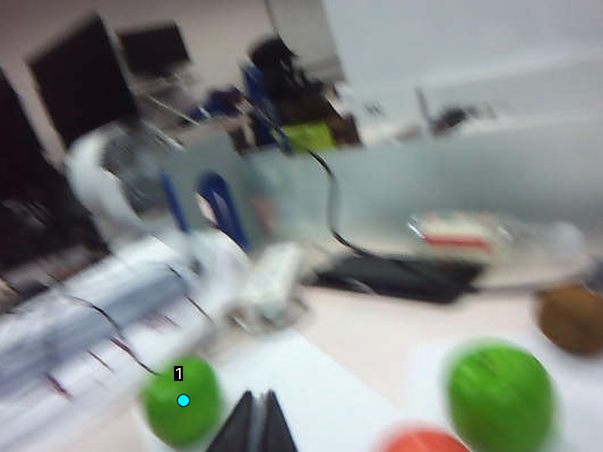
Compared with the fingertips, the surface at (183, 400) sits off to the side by 11.2 centimeters to the left.
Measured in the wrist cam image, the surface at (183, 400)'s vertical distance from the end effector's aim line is 33.8 centimeters down.
